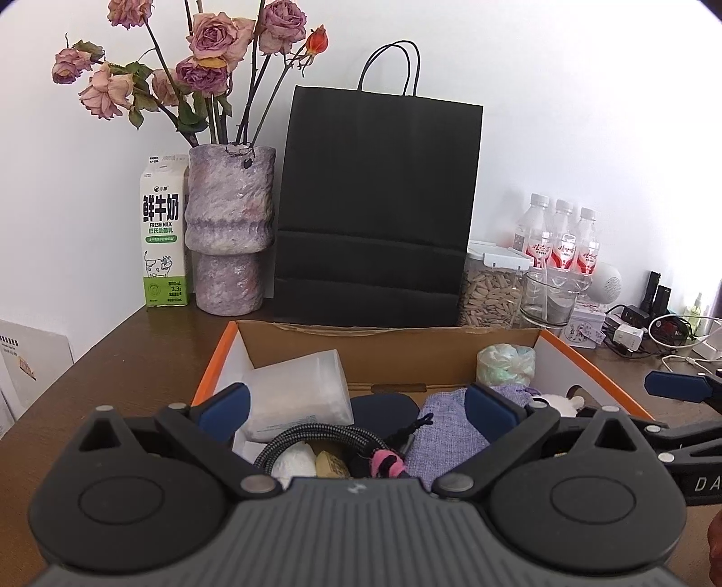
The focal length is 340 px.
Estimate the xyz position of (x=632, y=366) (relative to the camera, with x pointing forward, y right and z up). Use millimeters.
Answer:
(415, 457, -107)

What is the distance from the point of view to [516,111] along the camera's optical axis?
0.477m

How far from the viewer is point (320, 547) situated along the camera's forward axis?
43 millimetres

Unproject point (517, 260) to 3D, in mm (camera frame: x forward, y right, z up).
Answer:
(446, 230, 60)

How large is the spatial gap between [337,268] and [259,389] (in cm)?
23.5

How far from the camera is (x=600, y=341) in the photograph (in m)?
0.464

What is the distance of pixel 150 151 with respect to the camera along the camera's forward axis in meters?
0.476

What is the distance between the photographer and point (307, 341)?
30.8 cm

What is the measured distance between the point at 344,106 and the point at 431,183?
0.502ft

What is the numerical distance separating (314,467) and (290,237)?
0.307 m

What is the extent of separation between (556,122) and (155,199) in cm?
69.3

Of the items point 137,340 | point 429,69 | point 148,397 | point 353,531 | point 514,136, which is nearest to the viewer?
point 353,531

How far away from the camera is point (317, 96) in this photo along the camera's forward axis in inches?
15.10

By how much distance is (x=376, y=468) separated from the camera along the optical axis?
186 mm

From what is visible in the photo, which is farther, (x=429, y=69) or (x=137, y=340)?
(x=429, y=69)

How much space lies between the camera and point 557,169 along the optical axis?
513 mm

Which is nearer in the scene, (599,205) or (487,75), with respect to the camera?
(487,75)
